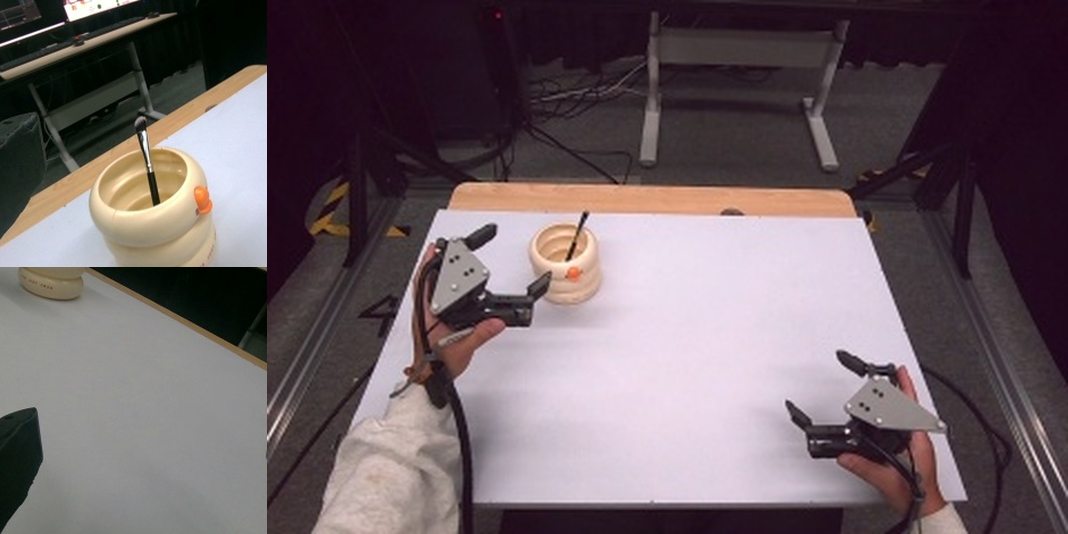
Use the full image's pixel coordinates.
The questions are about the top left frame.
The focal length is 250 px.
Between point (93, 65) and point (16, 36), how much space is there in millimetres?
547

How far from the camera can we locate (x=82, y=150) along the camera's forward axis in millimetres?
1881

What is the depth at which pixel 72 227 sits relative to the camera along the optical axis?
0.325 m

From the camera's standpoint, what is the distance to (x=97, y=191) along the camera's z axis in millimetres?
214

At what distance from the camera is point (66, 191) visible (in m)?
0.424

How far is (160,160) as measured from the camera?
0.254m

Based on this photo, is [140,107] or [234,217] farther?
[140,107]

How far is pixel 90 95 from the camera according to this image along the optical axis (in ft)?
5.947

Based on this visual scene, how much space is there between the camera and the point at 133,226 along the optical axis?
0.589 ft

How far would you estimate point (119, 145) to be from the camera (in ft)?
1.663

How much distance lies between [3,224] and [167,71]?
2648 mm

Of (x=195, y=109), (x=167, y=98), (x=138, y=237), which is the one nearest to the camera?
(x=138, y=237)

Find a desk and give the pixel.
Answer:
(75, 50)

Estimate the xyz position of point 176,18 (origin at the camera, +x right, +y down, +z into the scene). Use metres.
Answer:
(0.226, -0.597, 1.269)

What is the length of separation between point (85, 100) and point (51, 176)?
58.4 centimetres

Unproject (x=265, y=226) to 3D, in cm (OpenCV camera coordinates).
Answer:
(13.5, 9.5, 24.4)

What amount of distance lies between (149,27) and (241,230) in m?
1.148

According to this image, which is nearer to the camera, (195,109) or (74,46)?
(195,109)
